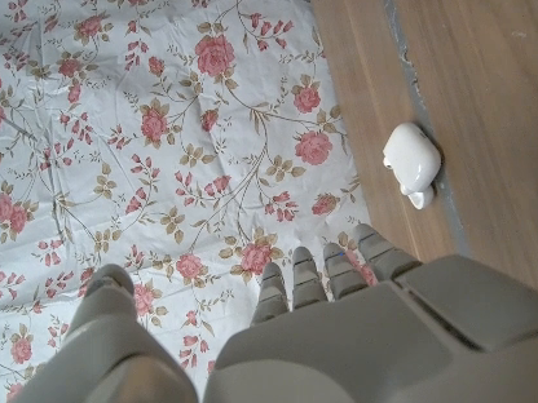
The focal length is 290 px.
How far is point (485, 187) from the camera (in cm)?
18.1
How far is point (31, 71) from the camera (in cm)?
63.5
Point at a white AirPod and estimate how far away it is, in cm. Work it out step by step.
Location: (411, 159)
Opposite edges: (390, 136), (431, 184)
Size in pixels = √((431 − 390)² + (184 − 136)²) = 63 px
Physical size ≈ 5.3 cm
Depth = focal length × physical size ÷ size in pixels = 290 × 5.3 ÷ 63 = 24.4 cm
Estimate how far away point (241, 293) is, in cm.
51.9
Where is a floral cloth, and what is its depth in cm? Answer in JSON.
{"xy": [153, 153], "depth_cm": 58.7}
